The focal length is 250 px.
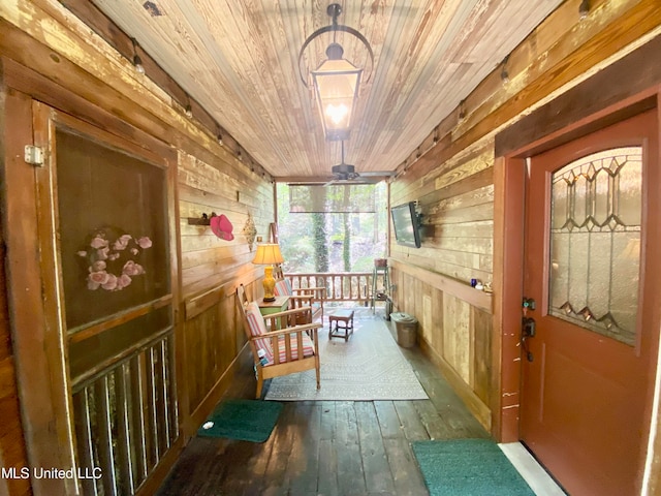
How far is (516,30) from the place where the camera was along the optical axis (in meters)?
1.32

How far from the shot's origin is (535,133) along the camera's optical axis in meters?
1.43

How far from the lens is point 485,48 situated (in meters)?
1.44

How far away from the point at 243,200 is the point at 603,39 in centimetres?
319

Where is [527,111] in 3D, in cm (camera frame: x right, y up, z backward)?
(116, 81, -150)

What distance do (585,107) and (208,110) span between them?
2471 mm

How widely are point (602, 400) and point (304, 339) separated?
7.16 ft

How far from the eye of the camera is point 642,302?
105cm

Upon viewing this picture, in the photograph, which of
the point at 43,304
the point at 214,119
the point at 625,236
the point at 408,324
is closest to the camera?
the point at 43,304

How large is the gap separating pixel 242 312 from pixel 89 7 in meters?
2.16

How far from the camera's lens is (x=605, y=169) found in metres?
1.20

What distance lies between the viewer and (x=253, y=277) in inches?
142

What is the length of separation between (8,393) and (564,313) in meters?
2.48

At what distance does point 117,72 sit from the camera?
4.33 feet

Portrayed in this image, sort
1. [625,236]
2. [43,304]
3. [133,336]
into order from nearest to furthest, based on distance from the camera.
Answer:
[43,304] → [625,236] → [133,336]

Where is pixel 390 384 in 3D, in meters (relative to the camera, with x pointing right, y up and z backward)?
(0.61, -1.38, -2.57)

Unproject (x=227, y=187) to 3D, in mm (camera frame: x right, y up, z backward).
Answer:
(-1118, 657, -2771)

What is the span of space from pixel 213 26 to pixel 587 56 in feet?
5.70

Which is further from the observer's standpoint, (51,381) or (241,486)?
(241,486)

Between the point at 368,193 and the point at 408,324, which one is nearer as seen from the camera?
the point at 408,324

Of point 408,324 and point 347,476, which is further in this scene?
point 408,324

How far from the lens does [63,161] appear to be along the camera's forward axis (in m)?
1.03

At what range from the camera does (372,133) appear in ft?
9.14
